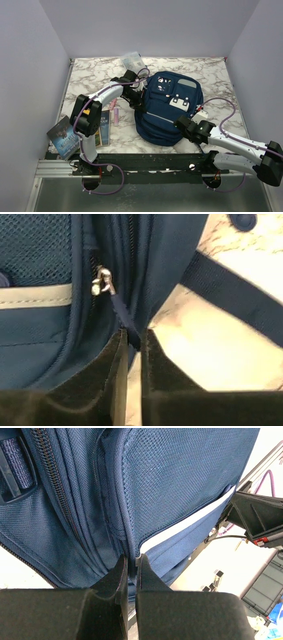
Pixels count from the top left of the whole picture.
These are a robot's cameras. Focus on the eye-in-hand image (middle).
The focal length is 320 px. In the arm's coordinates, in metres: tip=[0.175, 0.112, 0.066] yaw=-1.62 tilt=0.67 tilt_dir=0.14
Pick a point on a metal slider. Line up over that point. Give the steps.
Metal slider: at (102, 284)
Where the gripper would land: (143, 327)
Error right in the picture ≈ -0.015 m
Error up in the picture ≈ 0.025 m
Picture right, in the arm's axes = (cos(yaw), sin(yaw)) = (cos(-1.62), sin(-1.62)) = (-0.049, -0.999)
Picture up, in the arm's axes = (-sin(yaw), cos(yaw)) = (0.999, -0.049)
Move = error right × picture right + error up × picture up = -0.015 × (-0.049, -0.999) + 0.025 × (0.999, -0.049) = (0.026, 0.014) m
Target = tip + move = (0.175, 0.112) + (0.026, 0.014) = (0.201, 0.126) m
Distance to move = √(0.026² + 0.014²) = 0.030 m
Lined up already (within 0.02 m)? 0.030 ≥ 0.02, so no
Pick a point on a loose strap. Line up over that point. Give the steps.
Loose strap: at (268, 318)
Where the gripper would land: (143, 327)
Error right in the picture ≈ 0.070 m
Error up in the picture ≈ -0.004 m
Picture right, in the arm's axes = (cos(yaw), sin(yaw)) = (cos(-1.62), sin(-1.62)) = (-0.049, -0.999)
Picture up, in the arm's axes = (-sin(yaw), cos(yaw)) = (0.999, -0.049)
Move = error right × picture right + error up × picture up = 0.070 × (-0.049, -0.999) + (-0.004) × (0.999, -0.049) = (-0.007, -0.070) m
Target = tip + move = (0.175, 0.112) + (-0.007, -0.070) = (0.168, 0.042) m
Distance to move = √((-0.007)² + (-0.070)²) = 0.070 m
Lined up already (within 0.02 m)? 0.070 ≥ 0.02, so no
